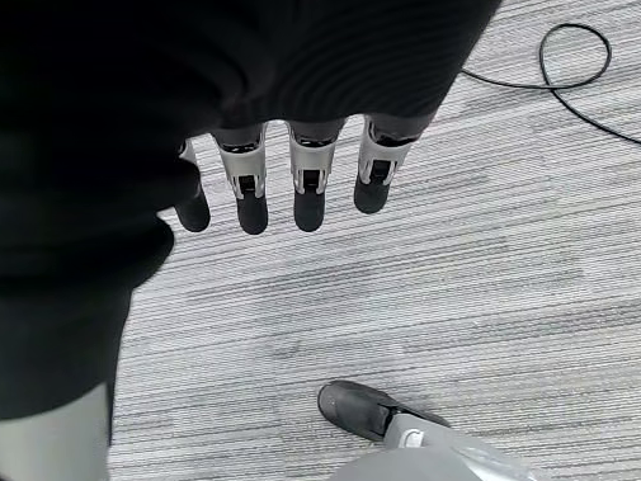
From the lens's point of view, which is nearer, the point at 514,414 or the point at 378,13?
the point at 378,13

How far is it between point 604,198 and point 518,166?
0.401ft

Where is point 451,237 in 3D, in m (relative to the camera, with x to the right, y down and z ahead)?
(0.193, -0.003, 0.634)

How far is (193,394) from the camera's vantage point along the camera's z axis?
2.026 feet

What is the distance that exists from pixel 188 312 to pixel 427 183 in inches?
17.14

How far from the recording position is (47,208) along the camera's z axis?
0.043 m

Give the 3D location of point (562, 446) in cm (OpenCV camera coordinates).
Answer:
(32.5, 27.9, 57.7)

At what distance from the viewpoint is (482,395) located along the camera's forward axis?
0.593 meters

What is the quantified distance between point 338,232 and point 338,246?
0.022 metres

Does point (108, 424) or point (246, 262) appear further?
point (246, 262)

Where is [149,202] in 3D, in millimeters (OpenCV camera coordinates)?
(-25, -6, 57)

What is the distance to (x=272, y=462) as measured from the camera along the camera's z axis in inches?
23.00

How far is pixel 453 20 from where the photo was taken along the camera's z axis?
7.7cm

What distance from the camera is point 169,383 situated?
627 mm

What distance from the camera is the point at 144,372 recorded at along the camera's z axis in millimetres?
637

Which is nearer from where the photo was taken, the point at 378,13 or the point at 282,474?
the point at 378,13

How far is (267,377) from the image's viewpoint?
0.608 metres

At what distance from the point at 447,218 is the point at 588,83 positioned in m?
0.301

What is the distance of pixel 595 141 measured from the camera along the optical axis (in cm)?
65.2

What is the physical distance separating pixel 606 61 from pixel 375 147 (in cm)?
69.7

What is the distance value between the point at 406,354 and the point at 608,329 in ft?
0.885
